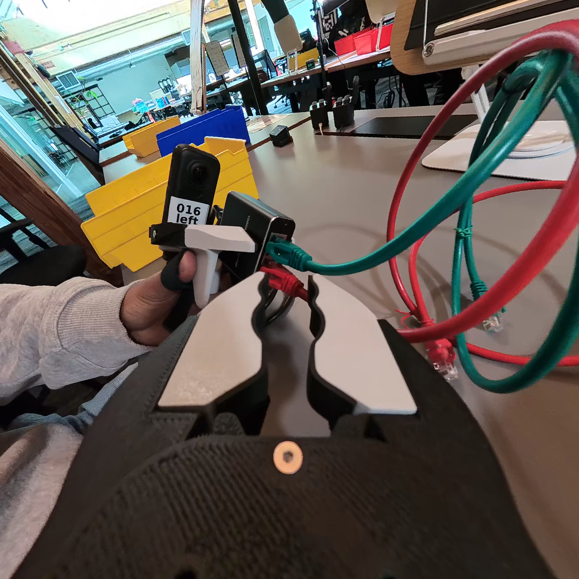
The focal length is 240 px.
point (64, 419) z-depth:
1.0 feet
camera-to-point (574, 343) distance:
0.5 feet
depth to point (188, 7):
14.9 feet
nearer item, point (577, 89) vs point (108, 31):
point (577, 89)
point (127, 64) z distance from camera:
15.6 feet
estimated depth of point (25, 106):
14.9 feet
